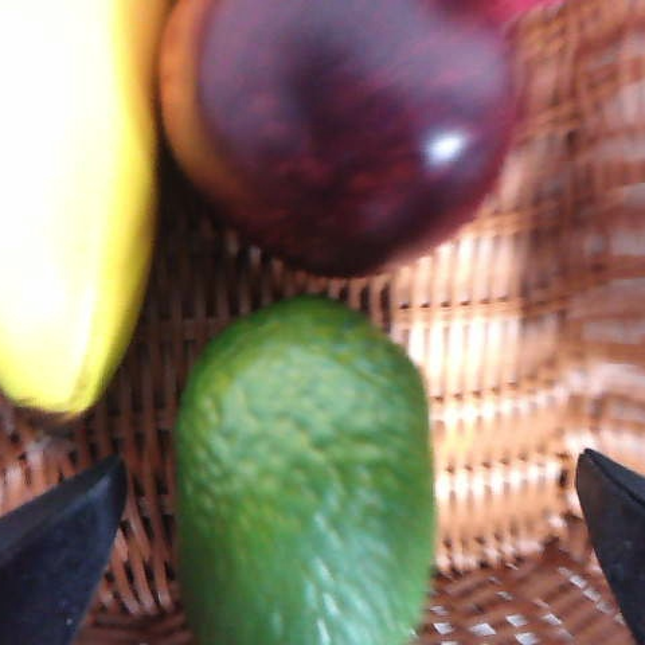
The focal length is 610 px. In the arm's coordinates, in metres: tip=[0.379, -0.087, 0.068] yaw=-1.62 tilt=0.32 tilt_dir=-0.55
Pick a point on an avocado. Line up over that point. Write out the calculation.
Avocado: pixel (303, 484)
Where the gripper would land: (359, 469)
Offset right in the image ≈ -0.013 m
Offset up in the image ≈ 0.004 m
Image right, in the arm's axes = (cos(yaw), sin(yaw)) = (cos(-1.62), sin(-1.62)) = (-0.049, -0.999)
Image up, in the arm's axes = (-sin(yaw), cos(yaw)) = (0.999, -0.049)
Move = offset right × image right + offset up × image up = -0.013 × (-0.049, -0.999) + 0.004 × (0.999, -0.049) = (0.005, 0.013) m
Target = tip + move = (0.379, -0.087) + (0.005, 0.013) = (0.384, -0.074) m
Length of the move = √(0.005² + 0.013²) = 0.014 m
Lined up already (within 0.02 m)? 0.014 < 0.02, so yes
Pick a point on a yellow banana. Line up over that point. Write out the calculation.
Yellow banana: pixel (42, 202)
Where the gripper would land: (359, 469)
Offset right in the image ≈ -0.057 m
Offset up in the image ≈ 0.052 m
Image right, in the arm's axes = (cos(yaw), sin(yaw)) = (cos(-1.62), sin(-1.62)) = (-0.049, -0.999)
Image up, in the arm's axes = (-sin(yaw), cos(yaw)) = (0.999, -0.049)
Move = offset right × image right + offset up × image up = -0.057 × (-0.049, -0.999) + 0.052 × (0.999, -0.049) = (0.055, 0.054) m
Target = tip + move = (0.379, -0.087) + (0.055, 0.054) = (0.434, -0.033) m
Length of the move = √(0.055² + 0.054²) = 0.077 m
Lined up already (within 0.02 m)? 0.077 ≥ 0.02, so no
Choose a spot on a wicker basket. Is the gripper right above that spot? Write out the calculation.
Wicker basket: pixel (612, 269)
Where the gripper would land: (359, 469)
Offset right in the image ≈ 0.066 m
Offset up in the image ≈ 0.040 m
Image right, in the arm's axes = (cos(yaw), sin(yaw)) = (cos(-1.62), sin(-1.62)) = (-0.049, -0.999)
Image up, in the arm's axes = (-sin(yaw), cos(yaw)) = (0.999, -0.049)
Move = offset right × image right + offset up × image up = 0.066 × (-0.049, -0.999) + 0.040 × (0.999, -0.049) = (0.037, -0.068) m
Target = tip + move = (0.379, -0.087) + (0.037, -0.068) = (0.416, -0.155) m
Length of the move = √(0.037² + (-0.068)²) = 0.077 m
Lined up (within 0.02 m)? 0.077 ≥ 0.02, so no
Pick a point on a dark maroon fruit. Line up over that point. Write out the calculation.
Dark maroon fruit: pixel (344, 120)
Where the gripper would land: (359, 469)
Offset right in the image ≈ -0.007 m
Offset up in the image ≈ 0.063 m
Image right, in the arm's axes = (cos(yaw), sin(yaw)) = (cos(-1.62), sin(-1.62)) = (-0.049, -0.999)
Image up, in the arm's axes = (-sin(yaw), cos(yaw)) = (0.999, -0.049)
Move = offset right × image right + offset up × image up = -0.007 × (-0.049, -0.999) + 0.063 × (0.999, -0.049) = (0.063, 0.004) m
Target = tip + move = (0.379, -0.087) + (0.063, 0.004) = (0.442, -0.083) m
Length of the move = √(0.063² + 0.004²) = 0.063 m
Lined up already (within 0.02 m)? 0.063 ≥ 0.02, so no
